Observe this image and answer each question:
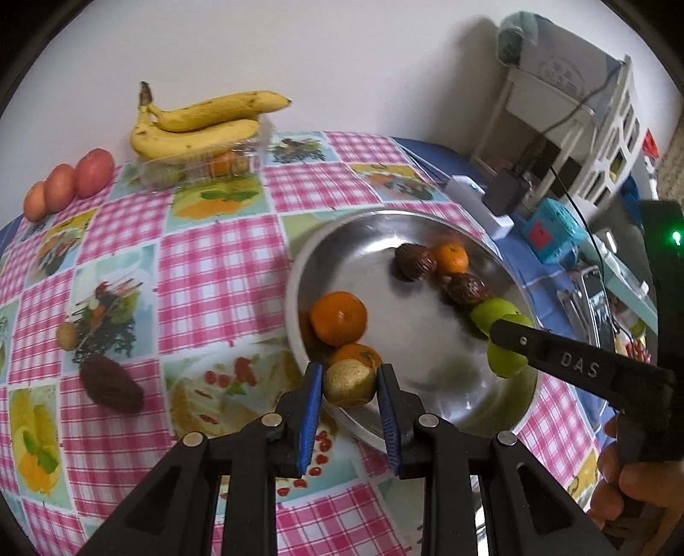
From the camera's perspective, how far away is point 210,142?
0.23 m

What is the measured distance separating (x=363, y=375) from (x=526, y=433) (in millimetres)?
192

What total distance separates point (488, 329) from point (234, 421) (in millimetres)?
218

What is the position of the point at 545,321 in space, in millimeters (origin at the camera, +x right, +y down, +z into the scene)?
(250, 26, 260)

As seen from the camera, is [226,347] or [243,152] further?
[243,152]

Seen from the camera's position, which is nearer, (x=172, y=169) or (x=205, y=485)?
(x=205, y=485)

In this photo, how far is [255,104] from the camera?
0.25 metres

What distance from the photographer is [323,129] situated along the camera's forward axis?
41.1 centimetres

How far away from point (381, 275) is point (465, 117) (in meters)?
0.52

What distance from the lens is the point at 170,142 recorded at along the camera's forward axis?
20.9 centimetres

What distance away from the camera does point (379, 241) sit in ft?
0.83

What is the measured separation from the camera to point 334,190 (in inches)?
11.50

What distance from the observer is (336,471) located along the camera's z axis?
0.478 feet

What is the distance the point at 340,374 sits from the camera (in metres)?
0.11

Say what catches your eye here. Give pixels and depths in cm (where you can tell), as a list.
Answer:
- pink checked tablecloth (214, 265): 20.9 cm
- dark oblong fruit (112, 384)
- small golden-brown fruit (349, 383): 10.5 cm

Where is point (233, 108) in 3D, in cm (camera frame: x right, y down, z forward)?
(-14.2, -24.1, 24.2)

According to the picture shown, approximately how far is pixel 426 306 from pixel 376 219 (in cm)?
9.5

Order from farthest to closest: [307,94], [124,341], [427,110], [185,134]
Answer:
[427,110]
[307,94]
[185,134]
[124,341]
